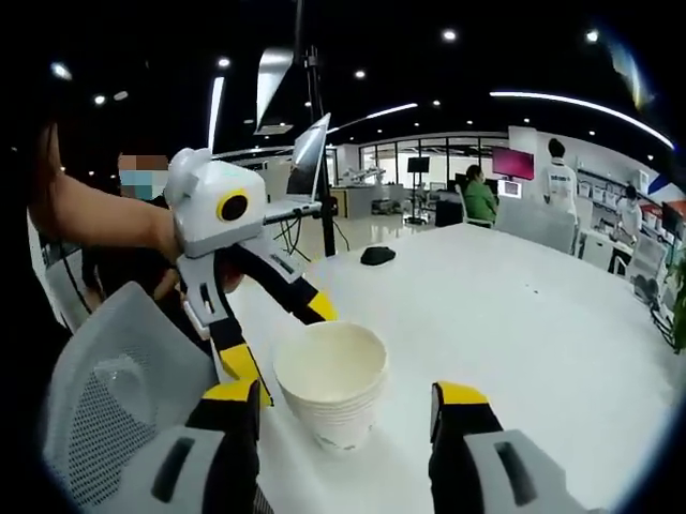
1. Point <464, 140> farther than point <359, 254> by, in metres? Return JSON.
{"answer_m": 3.505}
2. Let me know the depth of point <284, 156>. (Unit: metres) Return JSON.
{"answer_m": 4.834}
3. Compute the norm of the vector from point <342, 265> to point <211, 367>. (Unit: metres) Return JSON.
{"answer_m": 0.409}
